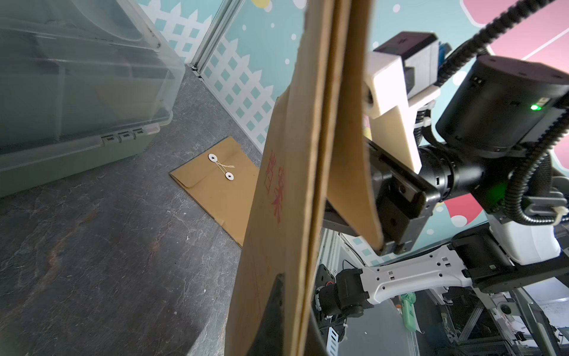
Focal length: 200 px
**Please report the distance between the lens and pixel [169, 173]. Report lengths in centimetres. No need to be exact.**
42

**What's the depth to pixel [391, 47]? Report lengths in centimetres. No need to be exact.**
13

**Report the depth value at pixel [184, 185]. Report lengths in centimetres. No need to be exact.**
43

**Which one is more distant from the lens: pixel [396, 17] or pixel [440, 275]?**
pixel [396, 17]

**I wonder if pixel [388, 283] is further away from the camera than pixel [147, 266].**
Yes.

